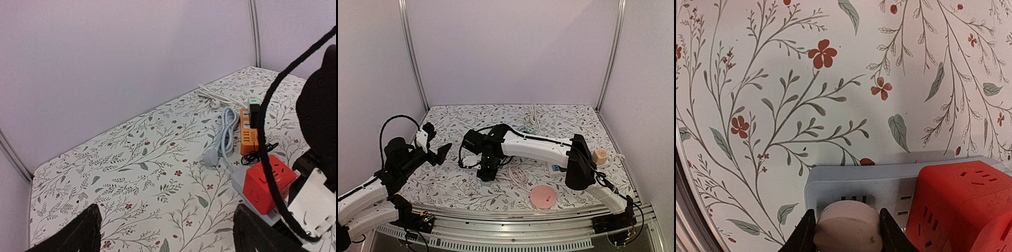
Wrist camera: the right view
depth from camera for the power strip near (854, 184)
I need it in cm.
The camera is 9.9cm from the power strip near (854, 184).
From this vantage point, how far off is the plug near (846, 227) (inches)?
Close to 2.8in.
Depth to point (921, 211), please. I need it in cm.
The depth is 9.0cm.
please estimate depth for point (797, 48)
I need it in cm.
Around 10.9cm.
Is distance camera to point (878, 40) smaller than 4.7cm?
No
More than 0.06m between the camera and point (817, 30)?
Yes
